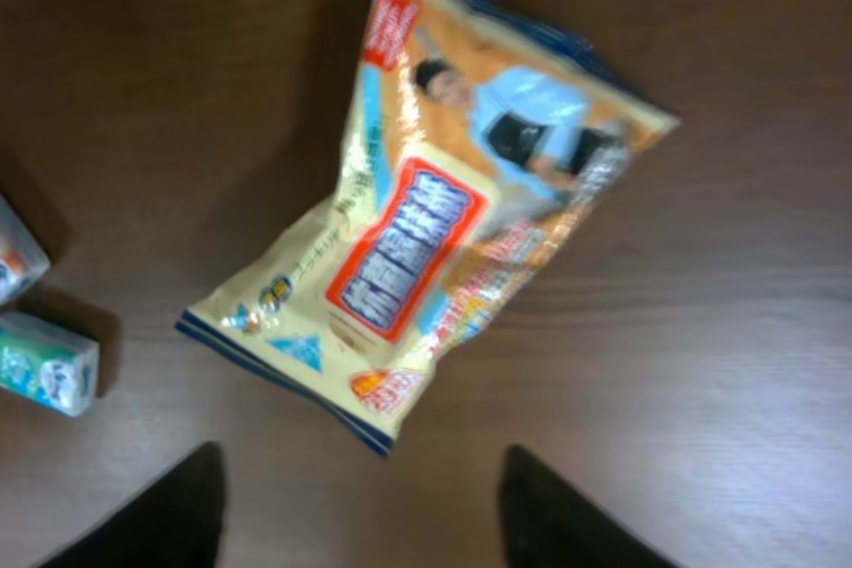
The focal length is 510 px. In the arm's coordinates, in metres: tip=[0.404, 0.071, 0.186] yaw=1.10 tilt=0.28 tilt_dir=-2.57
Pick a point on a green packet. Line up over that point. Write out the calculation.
Green packet: at (40, 360)
Spot straight below the gripper: (448, 248)
Offset right in the picture ≈ -0.259 m
Offset up in the picture ≈ -0.086 m
Picture right, in the arm's axes = (cos(yaw), sin(yaw)) = (cos(1.10), sin(1.10)) = (0.454, 0.891)
Picture up, in the arm's axes = (-sin(yaw), cos(yaw)) = (-0.891, 0.454)
Move = offset right × picture right + offset up × picture up = -0.259 × (0.454, 0.891) + (-0.086) × (-0.891, 0.454) = (-0.041, -0.270) m
Target = tip + move = (0.404, 0.071) + (-0.041, -0.270) = (0.363, -0.199) m
Distance to move = √((-0.041)² + (-0.270)²) = 0.273 m
Already lined up (within 0.02 m)? 0.273 ≥ 0.02, so no
